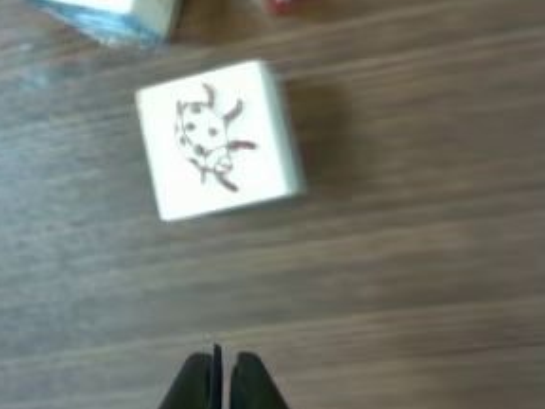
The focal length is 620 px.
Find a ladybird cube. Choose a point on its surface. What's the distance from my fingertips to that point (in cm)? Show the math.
Where the fingertips would meet: at (223, 381), depth ≈ 9.5 cm
Ladybird cube: at (212, 116), depth ≈ 13.4 cm
Ahead = object depth - fingertip depth = 13.4 - 9.5 = 3.9 cm
Right of the fingertips ≈ -0.2 cm
Down from the fingertips ≈ -4.3 cm
Straight-line distance = √(ahead² + right² + down²) = √(3.9² + (-0.2)² + (-4.3)²) = 5.8 cm
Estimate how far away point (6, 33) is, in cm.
17.8
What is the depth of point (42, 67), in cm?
17.6
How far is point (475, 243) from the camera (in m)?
0.152
